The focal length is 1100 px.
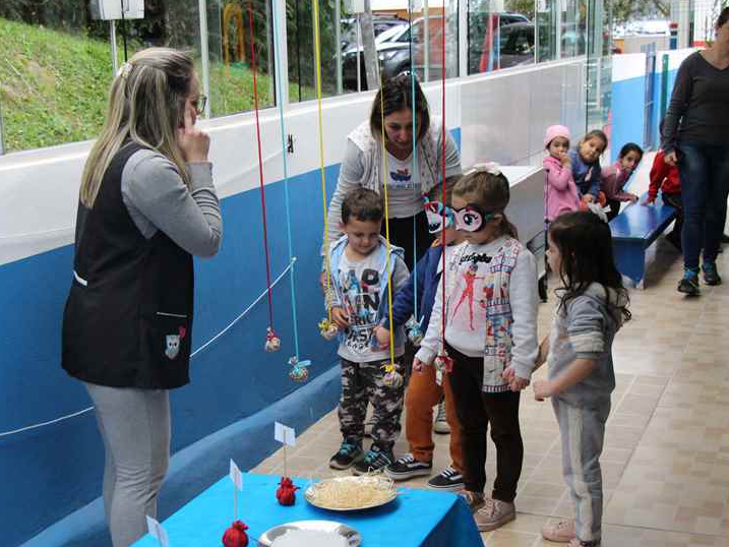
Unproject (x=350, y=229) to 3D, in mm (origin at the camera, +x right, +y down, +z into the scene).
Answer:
(-59, -182, 4527)

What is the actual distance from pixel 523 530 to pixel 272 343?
132cm

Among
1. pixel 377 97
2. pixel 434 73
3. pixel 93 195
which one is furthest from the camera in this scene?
pixel 434 73

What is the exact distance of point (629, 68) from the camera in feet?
50.0

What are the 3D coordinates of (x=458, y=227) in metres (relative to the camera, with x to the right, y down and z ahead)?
(0.34, -0.17, 4.03)

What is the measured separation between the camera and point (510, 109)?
889cm

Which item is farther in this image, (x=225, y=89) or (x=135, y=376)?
(x=225, y=89)

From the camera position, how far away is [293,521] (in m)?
2.77

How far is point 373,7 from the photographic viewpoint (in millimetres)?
6649

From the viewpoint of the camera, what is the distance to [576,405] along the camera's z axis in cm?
380

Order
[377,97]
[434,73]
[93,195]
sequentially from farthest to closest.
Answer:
[434,73] > [377,97] > [93,195]

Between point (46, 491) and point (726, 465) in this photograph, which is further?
point (726, 465)

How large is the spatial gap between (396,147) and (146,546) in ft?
8.53

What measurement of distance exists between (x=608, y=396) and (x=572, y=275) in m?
0.46

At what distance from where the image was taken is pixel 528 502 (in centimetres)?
451

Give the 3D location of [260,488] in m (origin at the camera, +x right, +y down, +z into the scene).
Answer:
(-0.28, 0.59, 3.00)

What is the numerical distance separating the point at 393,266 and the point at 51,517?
169cm

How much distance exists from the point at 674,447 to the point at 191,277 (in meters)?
2.64

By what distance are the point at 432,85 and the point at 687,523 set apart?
3.92 m

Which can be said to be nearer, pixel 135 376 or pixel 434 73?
pixel 135 376

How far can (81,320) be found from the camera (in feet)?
10.9

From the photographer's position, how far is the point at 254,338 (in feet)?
16.9

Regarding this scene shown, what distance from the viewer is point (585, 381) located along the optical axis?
3.79 meters
